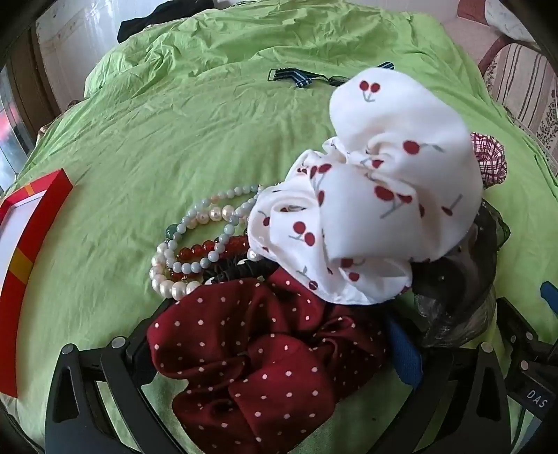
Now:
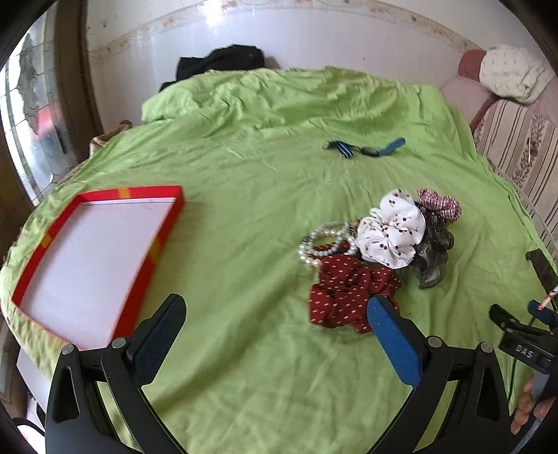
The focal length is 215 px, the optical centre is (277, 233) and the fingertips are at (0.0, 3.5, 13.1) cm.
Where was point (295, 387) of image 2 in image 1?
out of view
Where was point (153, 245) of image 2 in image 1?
[15, 262]
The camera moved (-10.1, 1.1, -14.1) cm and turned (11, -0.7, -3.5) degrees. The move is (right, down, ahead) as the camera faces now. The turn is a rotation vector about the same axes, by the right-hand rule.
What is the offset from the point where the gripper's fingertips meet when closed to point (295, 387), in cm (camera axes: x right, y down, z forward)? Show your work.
In image 1: out of view, so can't triangulate
Depth ~ 13.8 cm
Right of the camera ~ 1.4 cm
Down from the camera ~ 12.2 cm
Offset = (right, down, depth) - fingertips = (1.4, 12.2, 13.8) - (0.0, 3.5, 13.1) = (1.4, 8.7, 0.7) cm
Would closing now pinch that exact spot? no
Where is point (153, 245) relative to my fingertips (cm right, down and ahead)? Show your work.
In image 1: (15, 262)
Lens distortion: too large to triangulate
Depth ~ 21.9 cm
Right of the camera ~ -14.3 cm
Down from the camera ~ 1.4 cm
Offset = (right, down, depth) - fingertips = (-14.3, 1.4, 21.9) - (0.0, 3.5, 13.1) = (-14.3, -2.1, 8.8) cm
Would closing now pinch that exact spot? no
